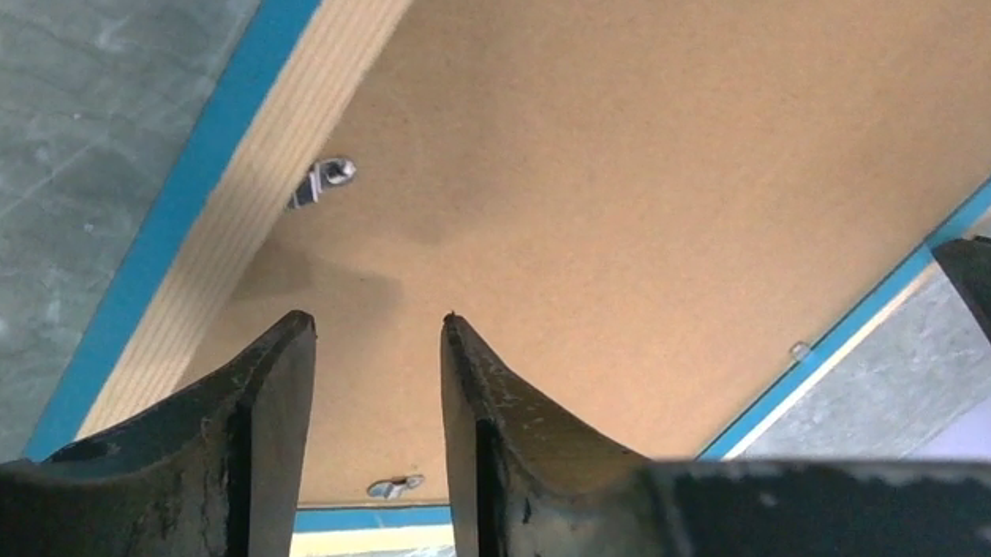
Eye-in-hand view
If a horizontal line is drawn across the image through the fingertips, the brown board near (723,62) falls above it.
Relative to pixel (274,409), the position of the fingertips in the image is higher.
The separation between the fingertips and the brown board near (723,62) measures 11.2 cm.
